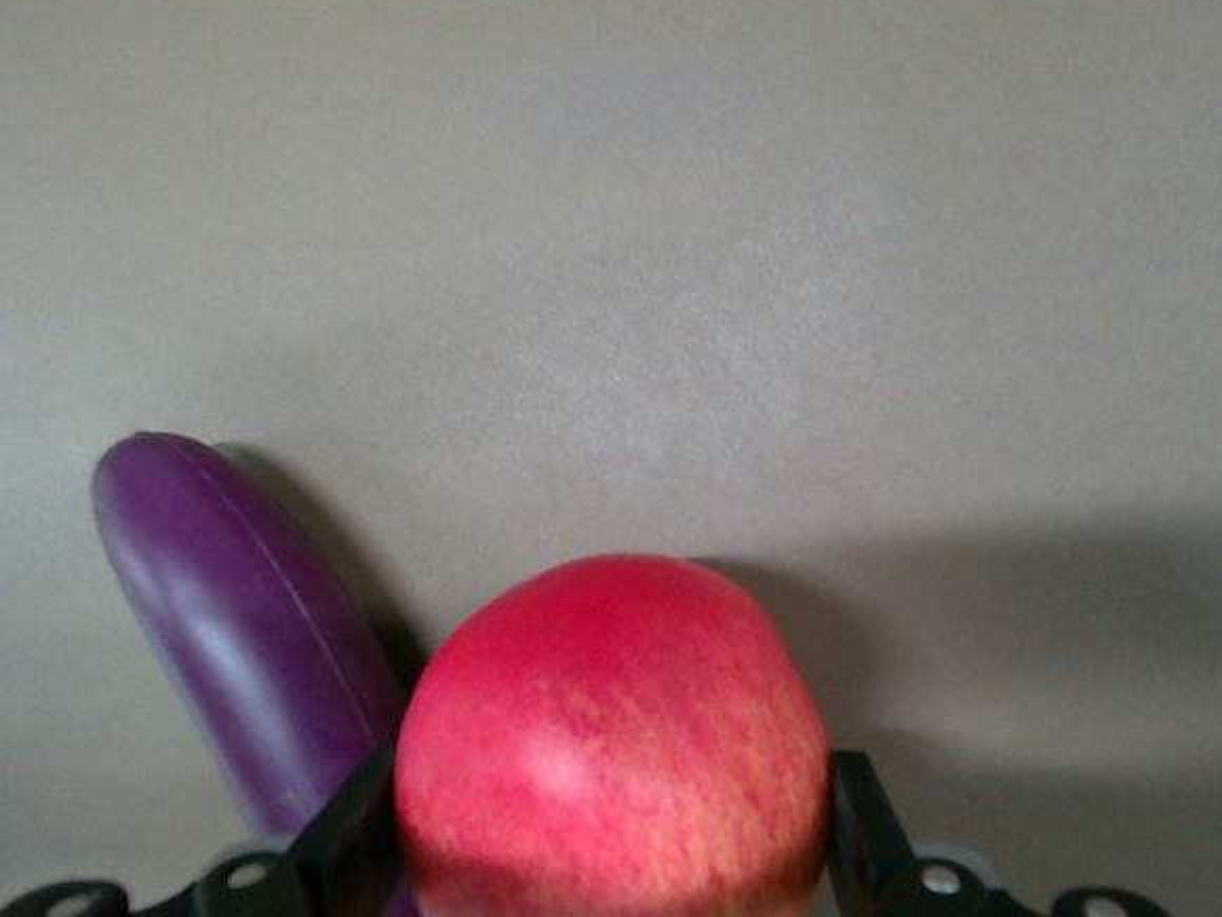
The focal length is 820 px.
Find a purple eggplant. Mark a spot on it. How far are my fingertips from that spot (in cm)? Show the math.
Where the fingertips would meet: pixel (625, 778), depth ≈ 16.4 cm
Purple eggplant: pixel (274, 658), depth ≈ 16.9 cm
Forward = object depth - fingertip depth = 16.9 - 16.4 = 0.5 cm
Right of the fingertips ≈ -7.3 cm
Down from the fingertips ≈ -2.3 cm
Straight-line distance = √(forward² + right² + down²) = √(0.5² + (-7.3)² + (-2.3)²) = 7.7 cm
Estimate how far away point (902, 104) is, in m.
0.169
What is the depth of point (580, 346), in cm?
18.8
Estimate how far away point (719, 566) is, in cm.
18.0
